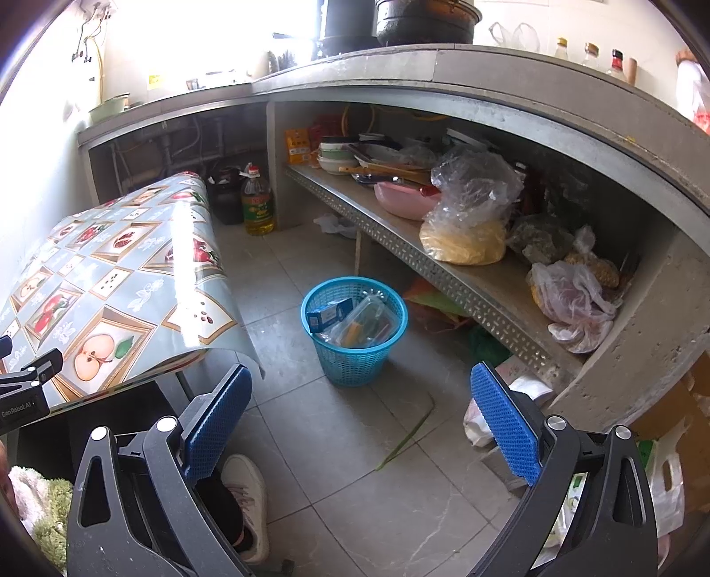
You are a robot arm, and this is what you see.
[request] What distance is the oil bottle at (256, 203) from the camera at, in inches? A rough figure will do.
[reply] Its depth is about 47 inches.
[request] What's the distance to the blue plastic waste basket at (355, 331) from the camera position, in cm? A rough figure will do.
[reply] Around 65 centimetres.
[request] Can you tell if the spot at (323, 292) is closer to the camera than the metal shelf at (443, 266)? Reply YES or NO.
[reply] NO.
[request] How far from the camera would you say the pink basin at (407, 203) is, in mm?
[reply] Approximately 644 millimetres.
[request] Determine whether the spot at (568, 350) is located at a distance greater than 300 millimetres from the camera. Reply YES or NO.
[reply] YES.
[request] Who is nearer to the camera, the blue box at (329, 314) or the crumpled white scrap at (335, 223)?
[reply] The blue box, it seems.
